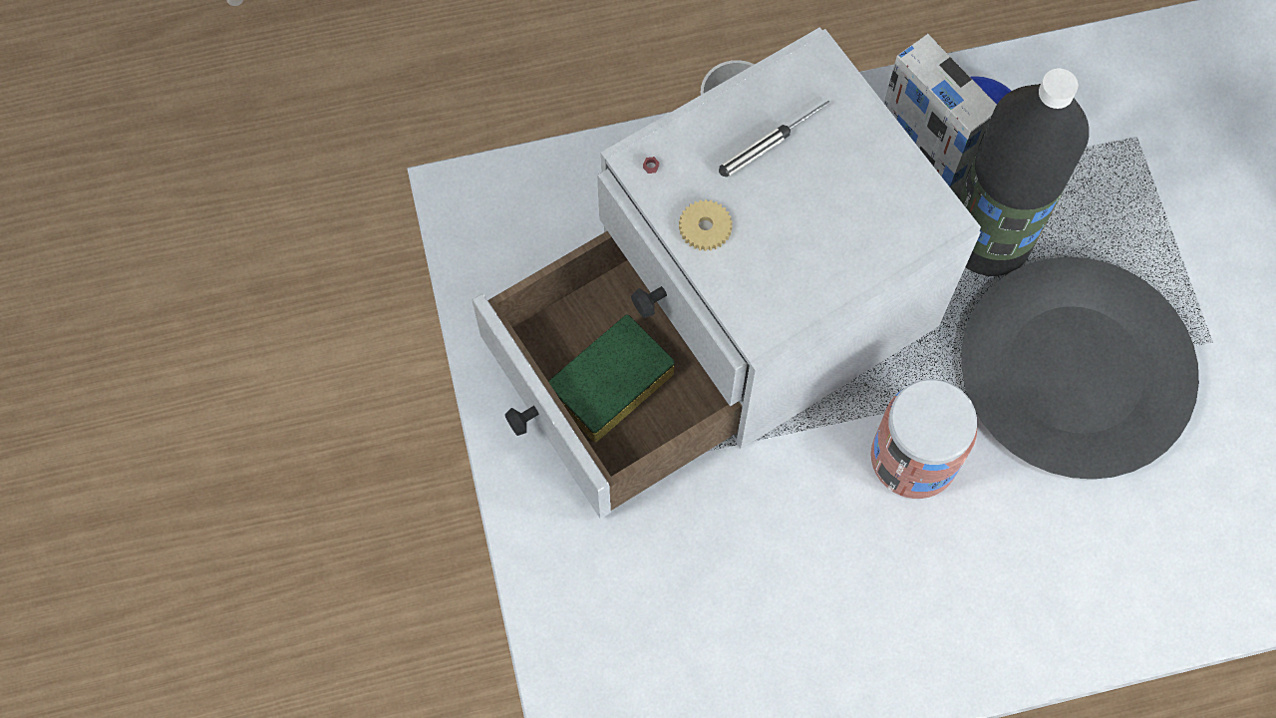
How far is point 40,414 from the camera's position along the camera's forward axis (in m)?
2.489

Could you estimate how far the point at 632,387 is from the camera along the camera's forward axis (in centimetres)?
163.6

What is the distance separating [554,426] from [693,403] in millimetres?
168

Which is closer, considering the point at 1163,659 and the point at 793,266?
the point at 793,266

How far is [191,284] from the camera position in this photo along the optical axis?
100.84 inches

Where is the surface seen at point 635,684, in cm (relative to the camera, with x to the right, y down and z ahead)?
(-0.2, 30.2, 158.2)

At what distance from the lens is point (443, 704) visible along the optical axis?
7.678ft

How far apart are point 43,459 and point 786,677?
1340 mm

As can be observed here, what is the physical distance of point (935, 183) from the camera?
1.516 m

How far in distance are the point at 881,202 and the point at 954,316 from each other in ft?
0.805

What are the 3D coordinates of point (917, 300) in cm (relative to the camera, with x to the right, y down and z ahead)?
(25.8, -5.4, 157.2)

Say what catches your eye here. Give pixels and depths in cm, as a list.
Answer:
- jar (924, 438): 154.1 cm
- screwdriver (762, 146): 151.5 cm

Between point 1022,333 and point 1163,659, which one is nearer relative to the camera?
point 1163,659

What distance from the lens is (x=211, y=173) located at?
8.619ft

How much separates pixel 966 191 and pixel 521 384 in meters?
0.465

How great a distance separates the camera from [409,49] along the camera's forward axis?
2.704 m

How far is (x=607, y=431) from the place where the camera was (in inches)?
64.98

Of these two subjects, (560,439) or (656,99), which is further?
(656,99)
